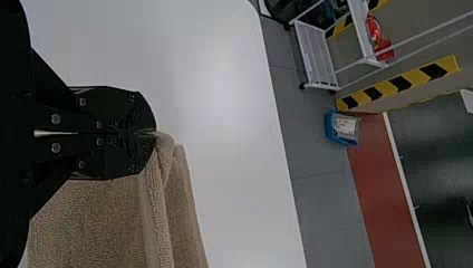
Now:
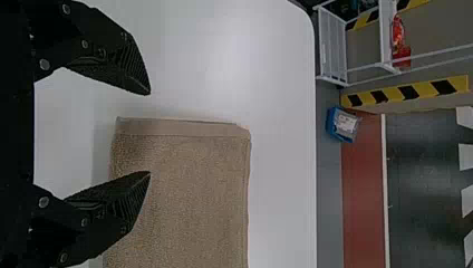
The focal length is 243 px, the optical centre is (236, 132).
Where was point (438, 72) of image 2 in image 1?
[424, 57]
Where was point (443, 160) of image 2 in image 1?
[462, 151]
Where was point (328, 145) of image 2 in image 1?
[332, 151]
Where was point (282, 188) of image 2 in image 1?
[247, 168]
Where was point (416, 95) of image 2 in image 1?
[409, 84]
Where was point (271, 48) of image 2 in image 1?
[213, 33]
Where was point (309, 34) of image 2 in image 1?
[255, 19]
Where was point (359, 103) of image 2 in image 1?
[355, 103]
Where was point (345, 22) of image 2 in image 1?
[324, 31]
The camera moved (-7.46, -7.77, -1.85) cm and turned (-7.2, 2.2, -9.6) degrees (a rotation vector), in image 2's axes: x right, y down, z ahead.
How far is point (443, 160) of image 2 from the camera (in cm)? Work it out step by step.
In image 1: (462, 151)
Lens distortion: small
Without the rotation = (462, 151) rotated by (7.2, -2.2, 9.6) degrees = (439, 155)
Shift in y = 155 - 160 = -5 px, too small to triangulate
Depth by eye: about 413.2 cm
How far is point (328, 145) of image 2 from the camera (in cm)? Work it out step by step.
In image 1: (332, 151)
Lens distortion: small
Without the rotation = (332, 151) rotated by (7.2, -2.2, 9.6) degrees = (319, 135)
Shift in y = 135 - 145 = -10 px
Pixels from centre = 135 - 132 = 3 px
Depth = (focal length * move down - pixels from centre * move ahead) / shift = (243 * (-7.77) - 3 * (-1.85)) / (-10) = (-1888.11 - (-5.55)) / (-10) = -1882.56 / (-10) = 188.3 cm
